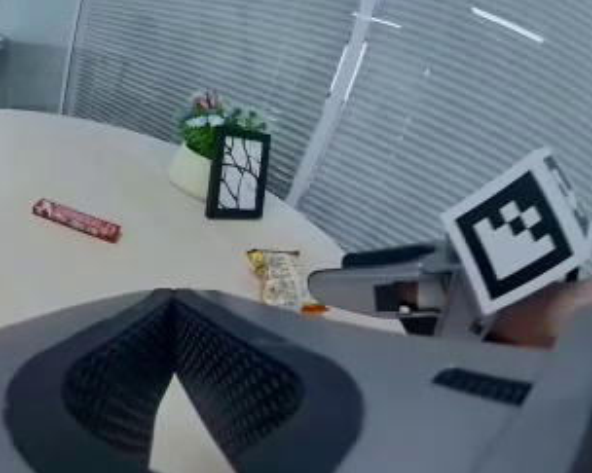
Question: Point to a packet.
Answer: column 279, row 277

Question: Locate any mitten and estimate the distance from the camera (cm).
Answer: not in frame

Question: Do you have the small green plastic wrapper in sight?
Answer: no

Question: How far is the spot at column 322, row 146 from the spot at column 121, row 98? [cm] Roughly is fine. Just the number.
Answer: 73

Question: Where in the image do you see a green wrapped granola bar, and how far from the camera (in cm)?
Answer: green wrapped granola bar not found

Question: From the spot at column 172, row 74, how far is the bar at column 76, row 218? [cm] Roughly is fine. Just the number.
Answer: 68

